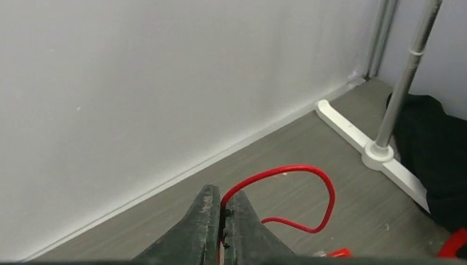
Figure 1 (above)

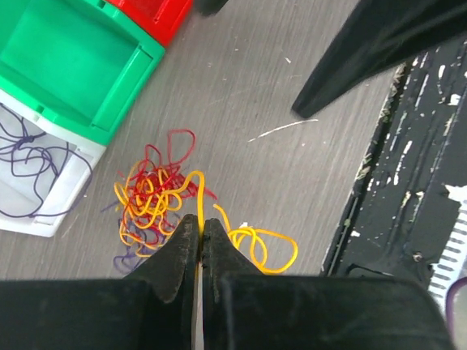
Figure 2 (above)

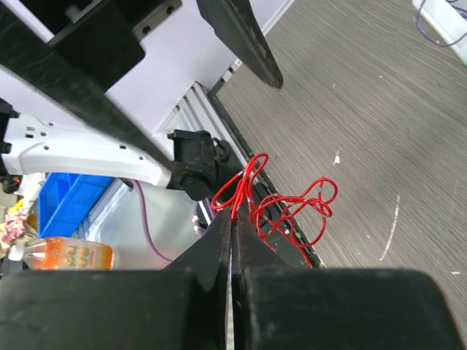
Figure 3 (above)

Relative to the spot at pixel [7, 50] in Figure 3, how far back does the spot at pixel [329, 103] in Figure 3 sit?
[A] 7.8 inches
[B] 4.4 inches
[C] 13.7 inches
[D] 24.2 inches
C

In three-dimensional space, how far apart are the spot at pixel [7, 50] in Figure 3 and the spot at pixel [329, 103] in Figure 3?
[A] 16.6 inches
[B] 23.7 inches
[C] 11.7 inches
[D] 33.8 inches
A

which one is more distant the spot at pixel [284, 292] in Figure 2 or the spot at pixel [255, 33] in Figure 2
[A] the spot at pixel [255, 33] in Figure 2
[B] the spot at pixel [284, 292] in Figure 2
A

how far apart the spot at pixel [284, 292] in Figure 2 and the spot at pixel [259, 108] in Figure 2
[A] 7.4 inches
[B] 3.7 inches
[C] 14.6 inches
C

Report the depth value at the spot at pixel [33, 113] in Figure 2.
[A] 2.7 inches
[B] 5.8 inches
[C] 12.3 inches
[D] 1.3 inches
C

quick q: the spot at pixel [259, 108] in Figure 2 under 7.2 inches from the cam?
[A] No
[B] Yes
A

